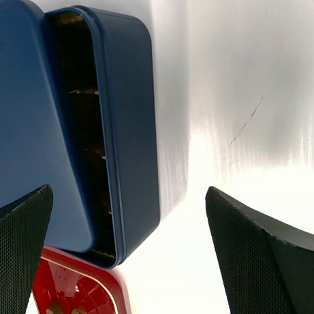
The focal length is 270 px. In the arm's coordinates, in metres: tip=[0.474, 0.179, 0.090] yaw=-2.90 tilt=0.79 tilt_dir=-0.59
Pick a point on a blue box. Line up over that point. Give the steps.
Blue box: pixel (132, 120)
Spot straight below the gripper: (181, 160)
Gap right in the picture ~ -0.022 m
Gap up in the picture ~ 0.033 m
Picture right, in the arm's axes = (cos(yaw), sin(yaw)) = (cos(-2.90), sin(-2.90)) = (-0.971, -0.239)
Picture up, in the arm's axes = (-sin(yaw), cos(yaw)) = (0.239, -0.971)
Move = gap right * picture right + gap up * picture up = -0.022 * (-0.971, -0.239) + 0.033 * (0.239, -0.971) = (0.029, -0.027) m
Goal = tip + move = (0.474, 0.179) + (0.029, -0.027) = (0.503, 0.152) m
Distance to move = sqrt(0.029**2 + (-0.027)**2) = 0.040 m
Already lined up (within 0.02 m)? 0.040 >= 0.02, so no
